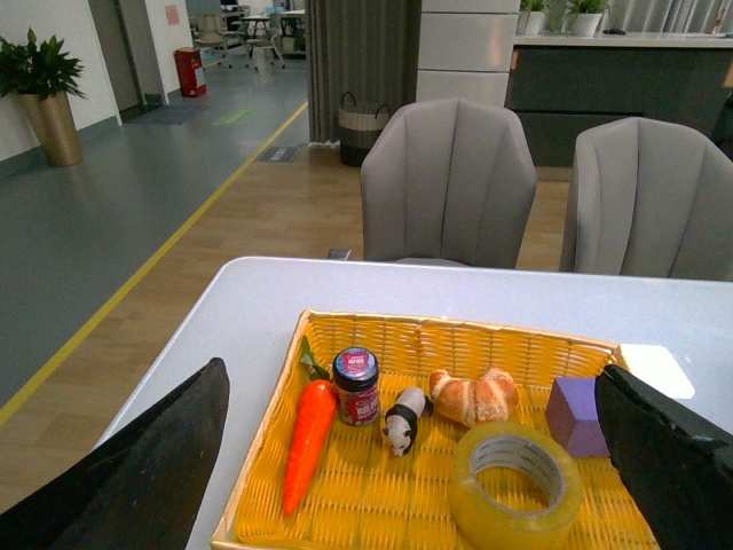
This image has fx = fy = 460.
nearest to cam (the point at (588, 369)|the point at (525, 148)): the point at (588, 369)
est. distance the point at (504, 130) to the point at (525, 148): 6 cm
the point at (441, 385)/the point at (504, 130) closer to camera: the point at (441, 385)
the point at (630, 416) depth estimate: 9 cm
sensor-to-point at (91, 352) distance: 168 cm
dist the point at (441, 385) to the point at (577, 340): 18 cm
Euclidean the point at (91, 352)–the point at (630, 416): 194 cm
